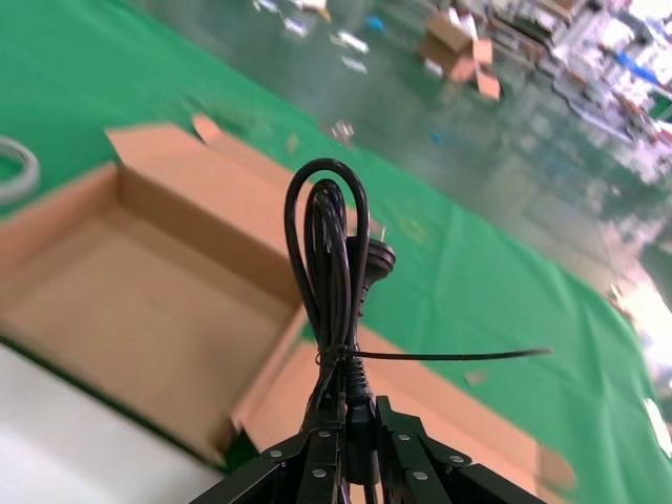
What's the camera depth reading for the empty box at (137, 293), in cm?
37.9 cm.
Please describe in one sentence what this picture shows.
A black gripper holds a bundled black power cable above a table with a green covering and an open, empty cardboard box, with a cluttered floor in the background.
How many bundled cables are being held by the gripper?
One cable
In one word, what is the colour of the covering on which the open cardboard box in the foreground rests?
Green
